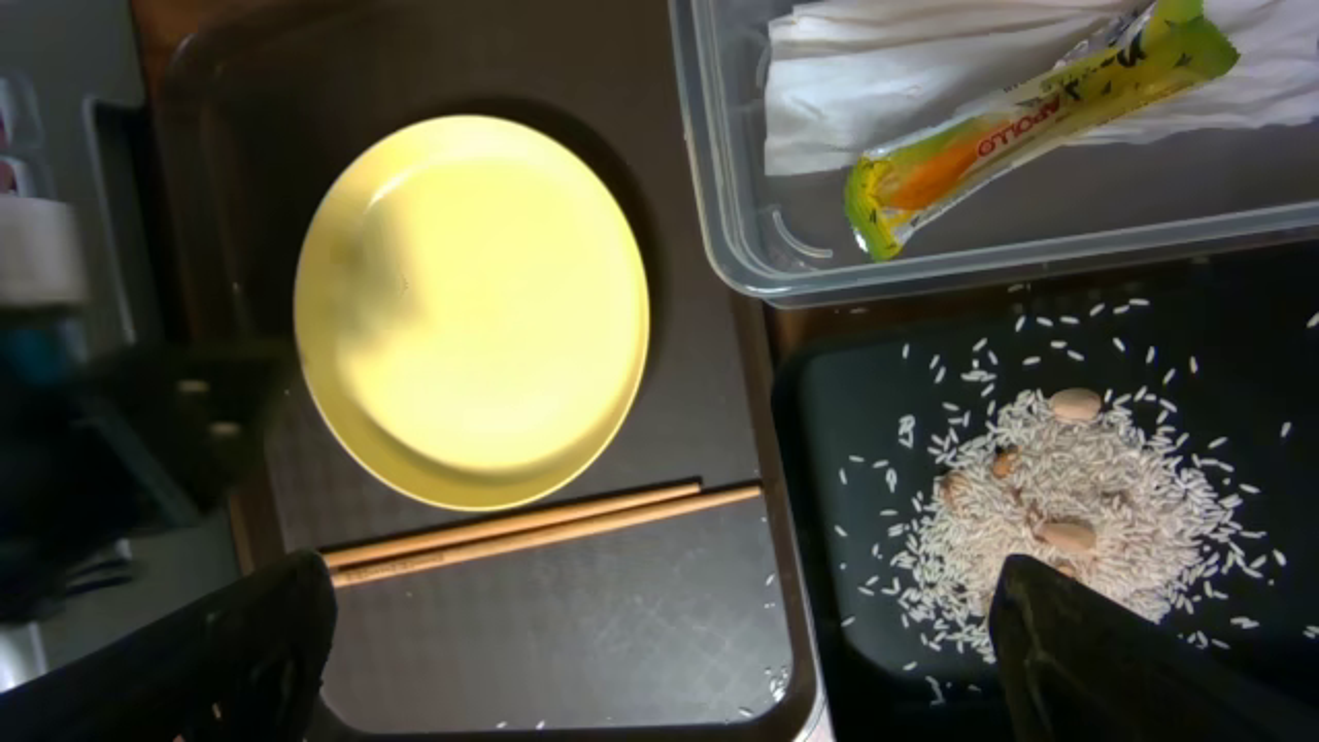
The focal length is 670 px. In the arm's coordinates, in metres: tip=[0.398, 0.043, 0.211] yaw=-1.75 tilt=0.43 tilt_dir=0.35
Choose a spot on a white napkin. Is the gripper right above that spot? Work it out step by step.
White napkin: pixel (881, 62)
Where the gripper would land: (762, 420)
Offset right in the picture ≈ 0.046 m
Offset up in the picture ≈ 0.144 m
Picture right, in the arm's axes = (cos(yaw), sin(yaw)) = (cos(-1.75), sin(-1.75)) = (-0.178, -0.984)
Picture up, in the arm's axes = (-sin(yaw), cos(yaw)) = (0.984, -0.178)
Move = offset right × picture right + offset up × picture up = 0.046 × (-0.178, -0.984) + 0.144 × (0.984, -0.178) = (0.134, -0.071) m
Target = tip + move = (0.398, 0.043) + (0.134, -0.071) = (0.532, -0.028) m
Length of the move = √(0.134² + (-0.071)²) = 0.152 m
Lined up (within 0.02 m)? 0.152 ≥ 0.02, so no
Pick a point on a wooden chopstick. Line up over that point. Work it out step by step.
Wooden chopstick: pixel (648, 514)
Where the gripper would land: (762, 420)
Offset right in the picture ≈ -0.054 m
Offset up in the picture ≈ -0.046 m
Picture right, in the arm's axes = (cos(yaw), sin(yaw)) = (cos(-1.75), sin(-1.75)) = (-0.178, -0.984)
Picture up, in the arm's axes = (-sin(yaw), cos(yaw)) = (0.984, -0.178)
Move = offset right × picture right + offset up × picture up = -0.054 × (-0.178, -0.984) + (-0.046) × (0.984, -0.178) = (-0.036, 0.061) m
Target = tip + move = (0.398, 0.043) + (-0.036, 0.061) = (0.362, 0.104) m
Length of the move = √((-0.036)² + 0.061²) = 0.071 m
Lined up before moving (within 0.02 m)? 0.071 ≥ 0.02, so no
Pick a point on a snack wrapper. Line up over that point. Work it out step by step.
Snack wrapper: pixel (1169, 52)
Where the gripper would land: (762, 420)
Offset right in the picture ≈ 0.139 m
Offset up in the picture ≈ 0.136 m
Picture right, in the arm's axes = (cos(yaw), sin(yaw)) = (cos(-1.75), sin(-1.75)) = (-0.178, -0.984)
Picture up, in the arm's axes = (-sin(yaw), cos(yaw)) = (0.984, -0.178)
Move = offset right × picture right + offset up × picture up = 0.139 × (-0.178, -0.984) + 0.136 × (0.984, -0.178) = (0.109, -0.161) m
Target = tip + move = (0.398, 0.043) + (0.109, -0.161) = (0.507, -0.118) m
Length of the move = √(0.109² + (-0.161)²) = 0.194 m
Lined up before moving (within 0.02 m)? 0.194 ≥ 0.02, so no
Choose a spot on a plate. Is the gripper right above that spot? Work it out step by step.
Plate: pixel (475, 306)
Where the gripper would land: (762, 420)
Offset right in the picture ≈ -0.140 m
Offset up in the picture ≈ 0.052 m
Picture right, in the arm's axes = (cos(yaw), sin(yaw)) = (cos(-1.75), sin(-1.75)) = (-0.178, -0.984)
Picture up, in the arm's axes = (-sin(yaw), cos(yaw)) = (0.984, -0.178)
Move = offset right × picture right + offset up × picture up = -0.140 × (-0.178, -0.984) + 0.052 × (0.984, -0.178) = (0.076, 0.129) m
Target = tip + move = (0.398, 0.043) + (0.076, 0.129) = (0.474, 0.172) m
Length of the move = √(0.076² + 0.129²) = 0.150 m
Lined up (within 0.02 m)? 0.150 ≥ 0.02, so no
